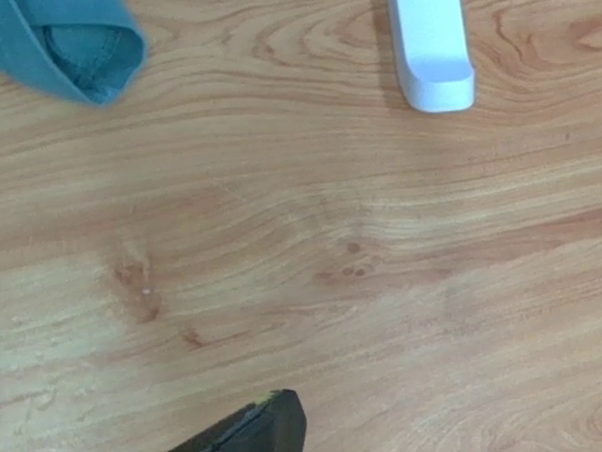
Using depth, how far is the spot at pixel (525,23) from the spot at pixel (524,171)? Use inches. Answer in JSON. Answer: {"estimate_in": 2.9}
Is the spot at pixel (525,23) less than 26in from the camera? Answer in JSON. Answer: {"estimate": true}
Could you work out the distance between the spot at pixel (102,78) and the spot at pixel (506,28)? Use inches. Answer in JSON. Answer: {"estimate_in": 7.2}
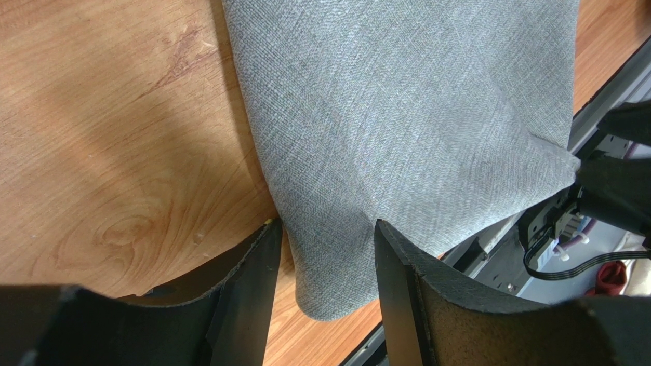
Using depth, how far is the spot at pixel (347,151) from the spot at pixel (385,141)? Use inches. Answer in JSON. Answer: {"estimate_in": 1.0}
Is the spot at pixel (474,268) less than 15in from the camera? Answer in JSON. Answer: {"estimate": true}
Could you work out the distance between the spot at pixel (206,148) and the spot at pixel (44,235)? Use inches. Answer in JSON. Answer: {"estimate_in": 2.2}
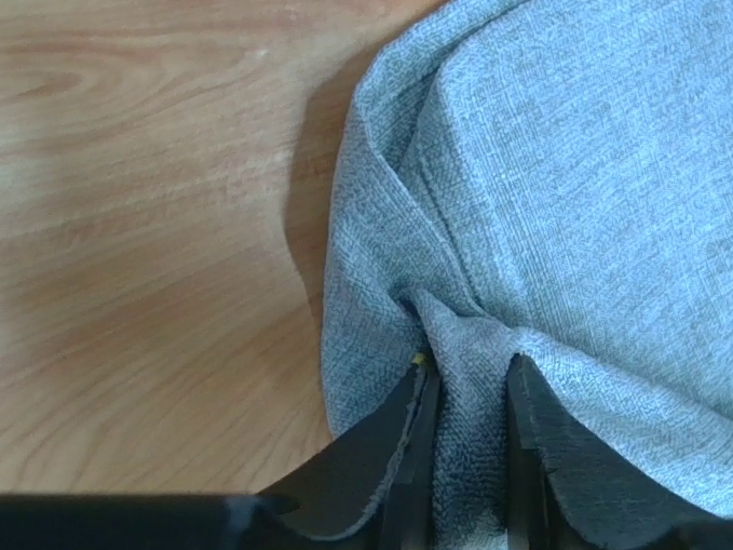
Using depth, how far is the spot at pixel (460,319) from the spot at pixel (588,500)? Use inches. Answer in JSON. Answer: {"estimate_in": 3.0}
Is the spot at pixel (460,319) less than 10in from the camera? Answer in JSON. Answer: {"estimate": true}
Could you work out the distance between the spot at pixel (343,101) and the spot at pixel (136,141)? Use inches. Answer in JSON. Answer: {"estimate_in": 1.6}
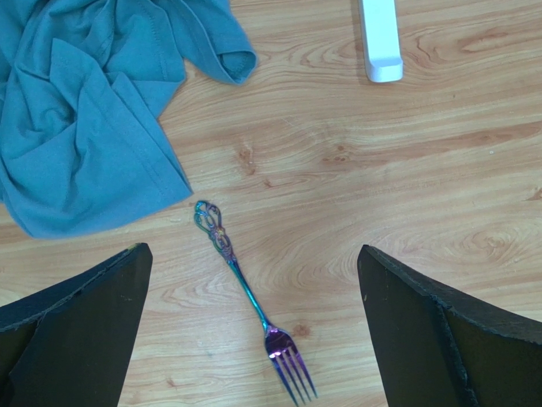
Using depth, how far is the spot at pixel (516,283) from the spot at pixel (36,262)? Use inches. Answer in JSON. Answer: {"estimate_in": 18.1}
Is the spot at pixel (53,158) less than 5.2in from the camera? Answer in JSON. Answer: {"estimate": false}
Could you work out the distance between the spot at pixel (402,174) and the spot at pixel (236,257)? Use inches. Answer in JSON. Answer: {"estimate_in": 7.0}
